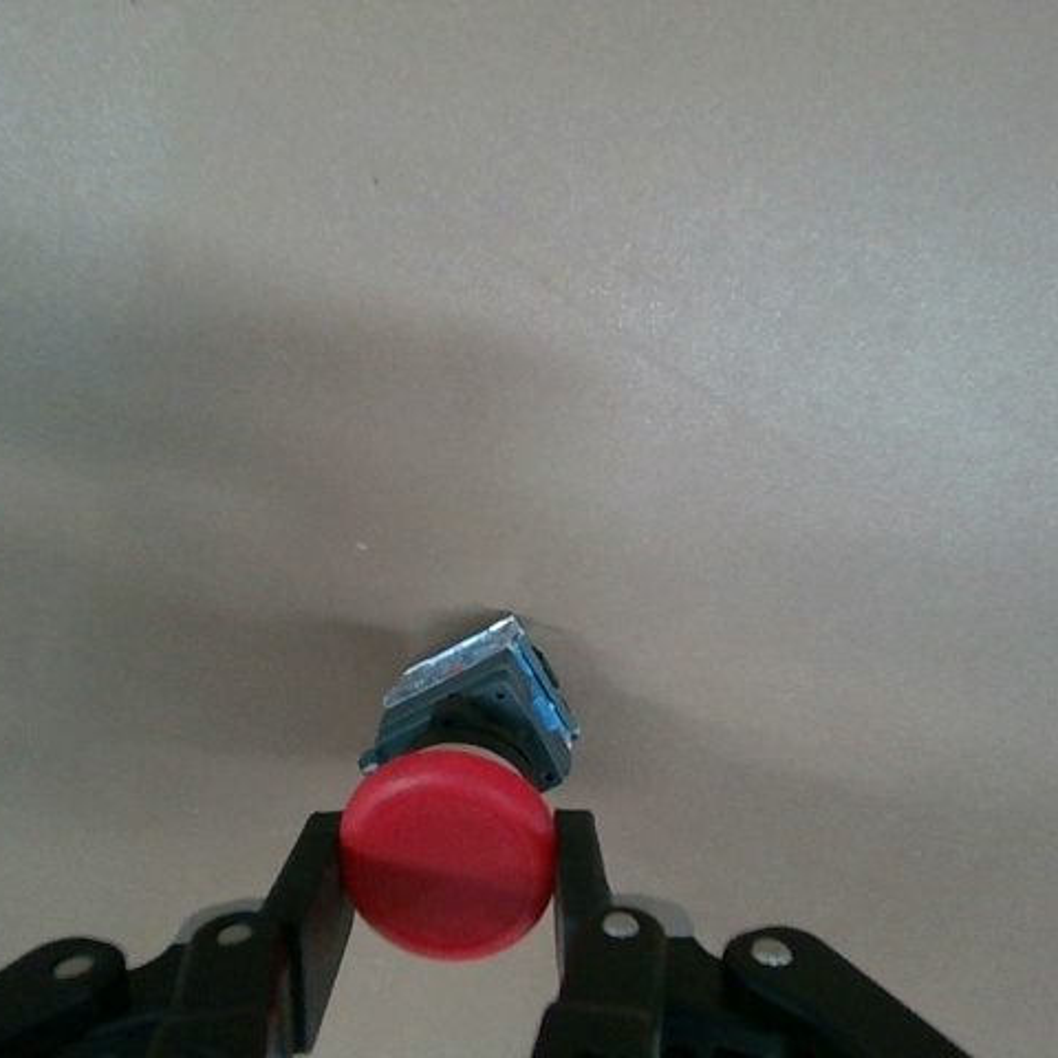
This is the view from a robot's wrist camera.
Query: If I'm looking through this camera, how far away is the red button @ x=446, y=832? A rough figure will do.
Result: 14 cm.
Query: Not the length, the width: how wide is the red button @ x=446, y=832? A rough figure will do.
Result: 3 cm or so.
